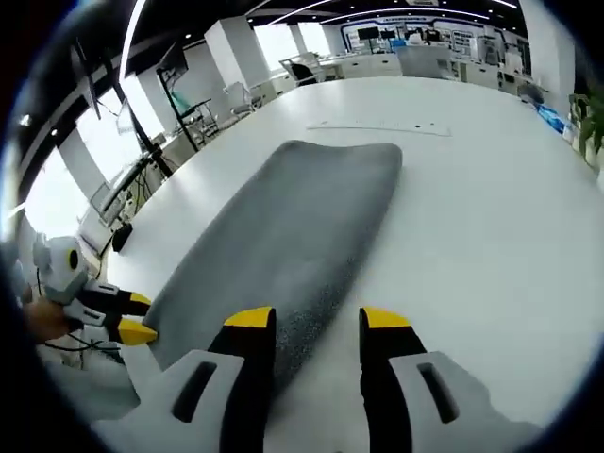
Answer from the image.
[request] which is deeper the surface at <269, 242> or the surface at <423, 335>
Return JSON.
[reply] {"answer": "surface at <269, 242>"}
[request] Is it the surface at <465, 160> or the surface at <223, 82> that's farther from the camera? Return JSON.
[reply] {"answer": "surface at <223, 82>"}
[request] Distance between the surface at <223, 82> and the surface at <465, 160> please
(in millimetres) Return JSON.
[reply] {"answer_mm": 5350}
